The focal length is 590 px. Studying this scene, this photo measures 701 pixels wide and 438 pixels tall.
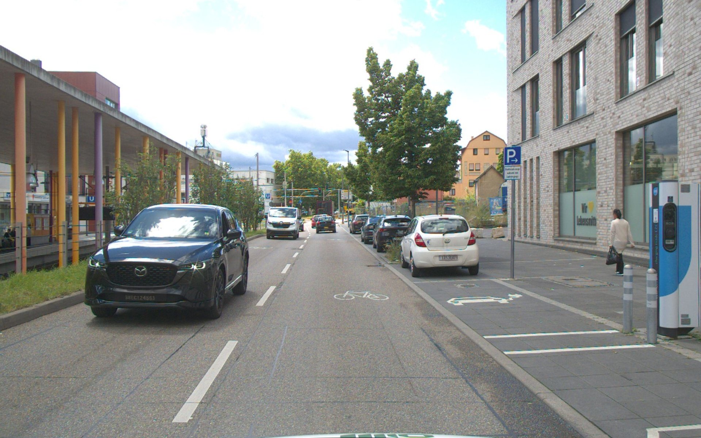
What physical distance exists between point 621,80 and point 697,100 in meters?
4.96

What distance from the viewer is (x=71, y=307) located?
30.8ft

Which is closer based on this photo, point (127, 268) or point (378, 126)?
point (127, 268)

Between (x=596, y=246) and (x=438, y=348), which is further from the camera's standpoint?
(x=596, y=246)

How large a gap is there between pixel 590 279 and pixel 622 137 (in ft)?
21.2

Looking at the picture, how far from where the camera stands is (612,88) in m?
18.1

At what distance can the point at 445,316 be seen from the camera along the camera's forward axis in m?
9.26

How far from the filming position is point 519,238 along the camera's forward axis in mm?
27800

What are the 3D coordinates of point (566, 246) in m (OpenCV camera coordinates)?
(7.88, 1.11, 22.09)

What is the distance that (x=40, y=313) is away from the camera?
8.57m

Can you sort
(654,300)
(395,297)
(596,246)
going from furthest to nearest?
(596,246), (395,297), (654,300)

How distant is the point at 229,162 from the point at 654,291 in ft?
87.4

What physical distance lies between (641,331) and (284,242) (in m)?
26.0

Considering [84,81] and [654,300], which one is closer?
[654,300]

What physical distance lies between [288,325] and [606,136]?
46.0 feet

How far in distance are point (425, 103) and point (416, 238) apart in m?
6.66

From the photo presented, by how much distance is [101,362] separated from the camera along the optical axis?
20.2 feet

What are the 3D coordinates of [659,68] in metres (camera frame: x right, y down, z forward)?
(8.08, -3.75, 15.72)

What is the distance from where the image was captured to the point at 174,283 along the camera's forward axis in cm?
833

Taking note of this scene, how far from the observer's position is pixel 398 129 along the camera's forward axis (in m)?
19.0

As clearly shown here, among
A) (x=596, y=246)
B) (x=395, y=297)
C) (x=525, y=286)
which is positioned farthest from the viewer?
(x=596, y=246)

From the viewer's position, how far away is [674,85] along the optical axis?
14.1 m

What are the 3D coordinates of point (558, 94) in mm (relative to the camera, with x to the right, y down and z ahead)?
(7940, -4536, 23137)
